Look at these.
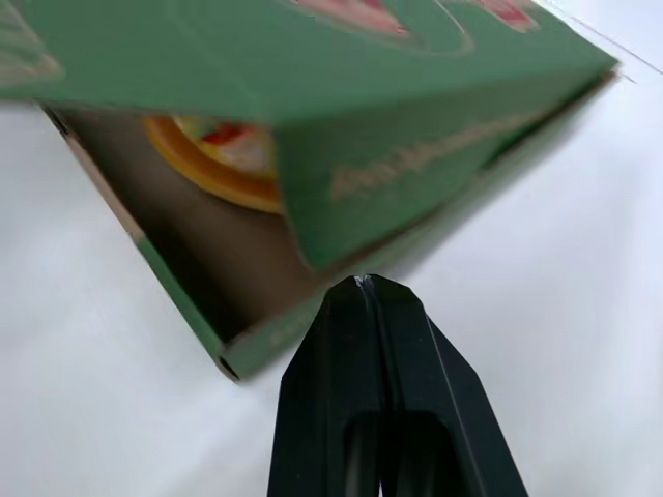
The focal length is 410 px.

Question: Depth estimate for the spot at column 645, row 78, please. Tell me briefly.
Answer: 281 mm from the camera.

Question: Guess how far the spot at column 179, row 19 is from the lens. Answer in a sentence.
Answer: The depth is 73 mm.

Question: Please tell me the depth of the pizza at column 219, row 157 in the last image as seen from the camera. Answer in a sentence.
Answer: Its depth is about 182 mm.

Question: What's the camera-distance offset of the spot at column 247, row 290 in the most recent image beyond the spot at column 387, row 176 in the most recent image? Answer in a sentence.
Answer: The spot at column 247, row 290 in the most recent image is 66 mm farther back.

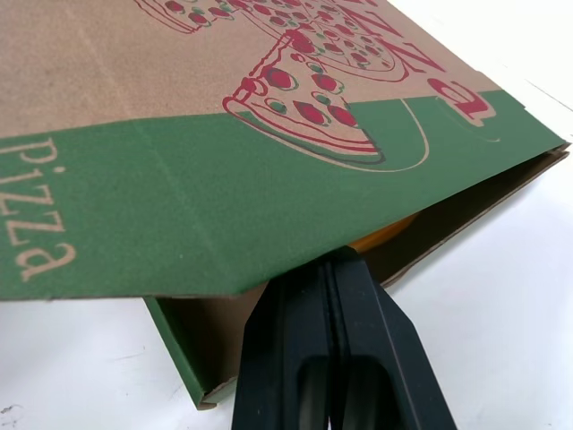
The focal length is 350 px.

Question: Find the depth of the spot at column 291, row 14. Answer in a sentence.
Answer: The spot at column 291, row 14 sits about 160 mm away.

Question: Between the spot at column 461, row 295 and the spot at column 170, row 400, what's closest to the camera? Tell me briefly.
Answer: Looks like the spot at column 170, row 400.

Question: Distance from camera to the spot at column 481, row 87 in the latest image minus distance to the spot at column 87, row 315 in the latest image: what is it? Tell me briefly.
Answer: Around 28 mm deeper.

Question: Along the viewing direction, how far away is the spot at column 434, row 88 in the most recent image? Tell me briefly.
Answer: Estimated at 167 mm.

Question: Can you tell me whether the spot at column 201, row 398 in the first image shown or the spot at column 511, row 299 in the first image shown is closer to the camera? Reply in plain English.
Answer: the spot at column 201, row 398 in the first image shown

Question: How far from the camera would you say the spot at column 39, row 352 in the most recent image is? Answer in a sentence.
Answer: The depth is 158 mm.

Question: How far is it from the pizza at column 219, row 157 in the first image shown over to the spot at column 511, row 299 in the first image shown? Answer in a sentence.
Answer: That's roughly 146 mm.

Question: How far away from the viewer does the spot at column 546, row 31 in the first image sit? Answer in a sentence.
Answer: The camera is 184 mm from the spot at column 546, row 31 in the first image.

